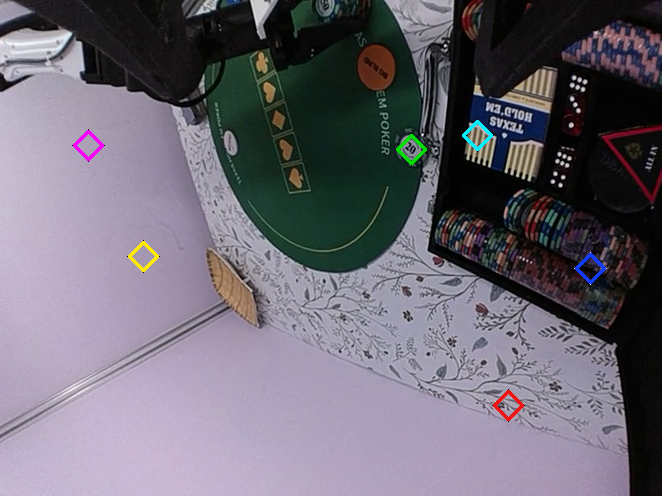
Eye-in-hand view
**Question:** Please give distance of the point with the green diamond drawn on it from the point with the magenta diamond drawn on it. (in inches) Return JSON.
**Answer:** {"answer_in": 30.5}

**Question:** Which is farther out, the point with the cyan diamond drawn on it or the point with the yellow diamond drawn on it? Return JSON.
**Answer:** {"answer": "point with the yellow diamond drawn on it"}

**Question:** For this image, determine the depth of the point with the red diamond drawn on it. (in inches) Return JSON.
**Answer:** {"answer_in": 15.0}

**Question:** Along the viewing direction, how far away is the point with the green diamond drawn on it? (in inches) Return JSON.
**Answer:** {"answer_in": 13.5}

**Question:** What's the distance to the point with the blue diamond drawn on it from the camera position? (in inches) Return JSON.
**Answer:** {"answer_in": 8.6}

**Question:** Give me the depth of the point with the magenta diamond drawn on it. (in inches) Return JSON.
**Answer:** {"answer_in": 27.1}

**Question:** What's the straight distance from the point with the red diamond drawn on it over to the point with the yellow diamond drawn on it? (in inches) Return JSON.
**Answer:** {"answer_in": 33.6}

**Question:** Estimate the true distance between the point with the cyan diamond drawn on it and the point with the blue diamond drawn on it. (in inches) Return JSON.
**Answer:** {"answer_in": 5.4}

